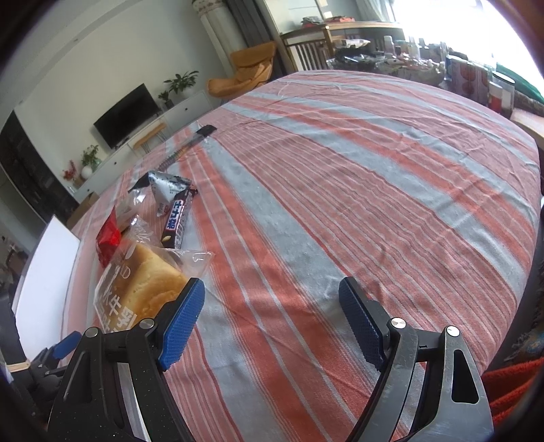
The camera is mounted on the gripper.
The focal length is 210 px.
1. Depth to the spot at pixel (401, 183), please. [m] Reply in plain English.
Seen from the camera, the spot at pixel (401, 183) lies at a depth of 0.148 metres.
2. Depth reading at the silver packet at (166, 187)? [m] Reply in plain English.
The silver packet at (166, 187) lies at roughly 0.238 metres from the camera.
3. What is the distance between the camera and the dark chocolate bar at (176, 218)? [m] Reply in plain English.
The distance between the lens and the dark chocolate bar at (176, 218) is 0.200 metres.
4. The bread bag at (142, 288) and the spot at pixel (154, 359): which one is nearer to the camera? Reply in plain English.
Of the bread bag at (142, 288) and the spot at pixel (154, 359), the shallower in depth is the spot at pixel (154, 359).
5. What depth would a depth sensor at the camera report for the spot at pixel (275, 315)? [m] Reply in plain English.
The photo places the spot at pixel (275, 315) at a depth of 0.121 metres.
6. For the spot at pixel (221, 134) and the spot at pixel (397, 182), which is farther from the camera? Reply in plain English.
As for the spot at pixel (221, 134) and the spot at pixel (397, 182), the farther away is the spot at pixel (221, 134).
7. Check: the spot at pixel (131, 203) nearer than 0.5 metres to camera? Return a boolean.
true
